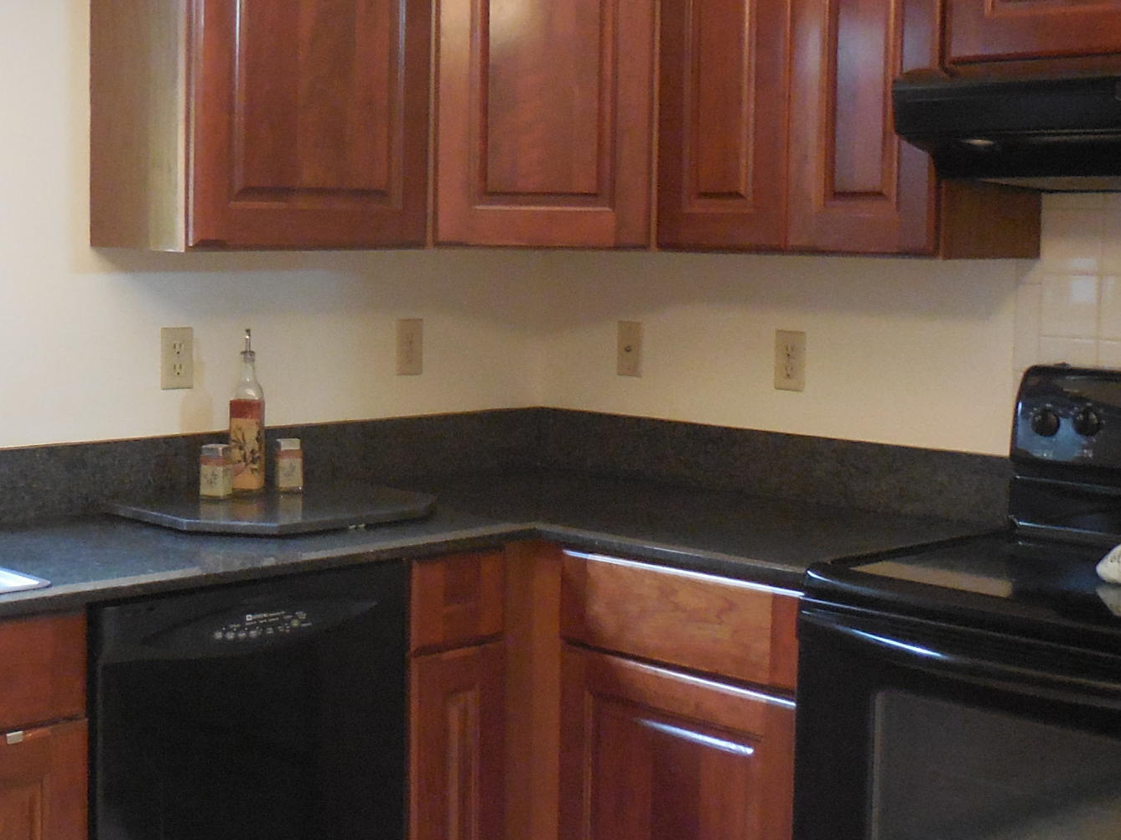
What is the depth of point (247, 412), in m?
3.365
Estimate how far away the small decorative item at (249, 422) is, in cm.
339.8
